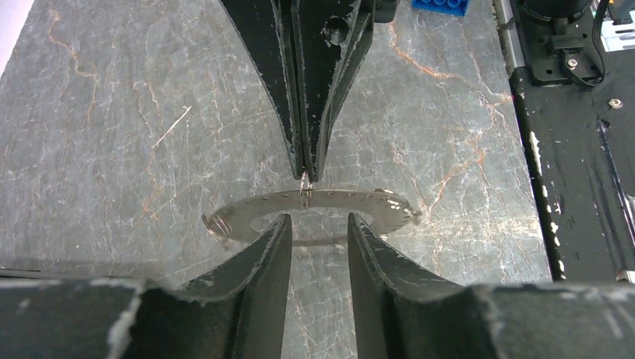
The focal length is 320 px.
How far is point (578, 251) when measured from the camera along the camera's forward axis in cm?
27.4

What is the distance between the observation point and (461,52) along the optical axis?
14.21 inches

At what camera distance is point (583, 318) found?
0.103 feet

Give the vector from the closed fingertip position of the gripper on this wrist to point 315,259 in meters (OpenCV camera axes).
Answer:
(-0.005, 0.057, 0.163)

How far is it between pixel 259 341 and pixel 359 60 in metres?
0.135

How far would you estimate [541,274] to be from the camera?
273 mm

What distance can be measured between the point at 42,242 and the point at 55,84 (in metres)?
0.238

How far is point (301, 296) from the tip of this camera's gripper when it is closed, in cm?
17.9

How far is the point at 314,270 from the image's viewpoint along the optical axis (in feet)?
1.013

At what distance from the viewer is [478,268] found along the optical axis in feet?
0.932

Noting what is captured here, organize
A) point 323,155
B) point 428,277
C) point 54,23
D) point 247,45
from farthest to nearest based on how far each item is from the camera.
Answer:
point 54,23
point 323,155
point 247,45
point 428,277

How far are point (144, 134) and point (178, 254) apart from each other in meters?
0.165

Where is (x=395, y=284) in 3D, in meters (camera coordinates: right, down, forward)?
(0.017, 0.024, 0.076)

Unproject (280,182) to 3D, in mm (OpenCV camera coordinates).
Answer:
(-45, 2, 347)

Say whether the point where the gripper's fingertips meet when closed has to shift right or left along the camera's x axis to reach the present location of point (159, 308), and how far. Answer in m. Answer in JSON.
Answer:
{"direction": "left", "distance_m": 0.016}

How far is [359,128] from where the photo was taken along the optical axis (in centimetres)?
35.2

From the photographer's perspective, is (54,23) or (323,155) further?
(54,23)

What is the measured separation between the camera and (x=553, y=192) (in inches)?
11.57

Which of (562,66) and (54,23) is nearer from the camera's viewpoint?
(562,66)

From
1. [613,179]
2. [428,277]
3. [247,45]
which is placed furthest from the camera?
[613,179]

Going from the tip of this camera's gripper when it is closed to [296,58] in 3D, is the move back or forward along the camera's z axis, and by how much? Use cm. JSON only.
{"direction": "back", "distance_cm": 3.7}

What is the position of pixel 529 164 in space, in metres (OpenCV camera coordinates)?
(0.201, -0.016, 0.311)

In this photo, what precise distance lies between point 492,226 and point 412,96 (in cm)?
15.7

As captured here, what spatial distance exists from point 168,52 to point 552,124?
0.472 meters

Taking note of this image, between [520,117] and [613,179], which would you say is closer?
[613,179]

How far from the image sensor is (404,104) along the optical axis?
13.85 inches

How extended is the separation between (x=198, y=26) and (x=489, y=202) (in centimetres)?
43.2
